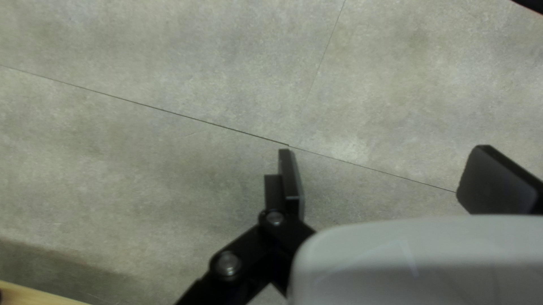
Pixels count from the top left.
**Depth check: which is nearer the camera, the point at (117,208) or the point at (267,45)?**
the point at (267,45)

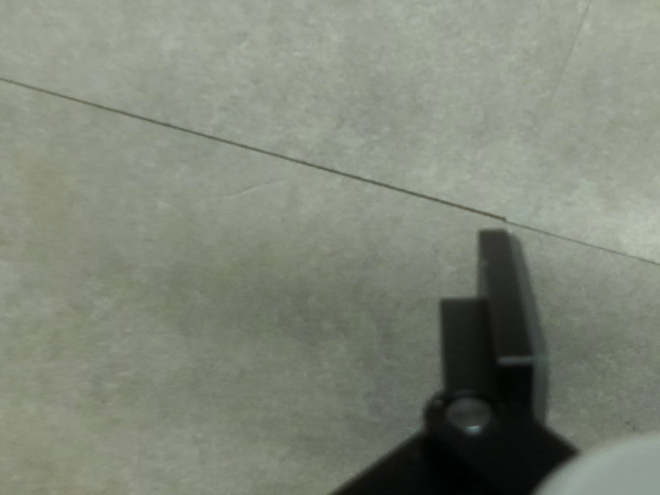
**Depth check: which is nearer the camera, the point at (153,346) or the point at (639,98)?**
the point at (639,98)

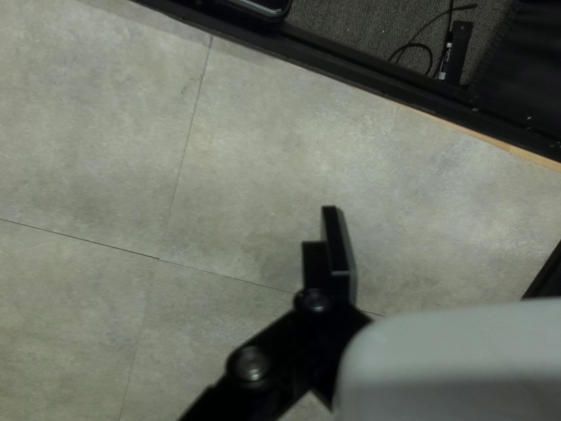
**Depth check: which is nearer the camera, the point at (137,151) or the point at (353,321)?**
the point at (353,321)

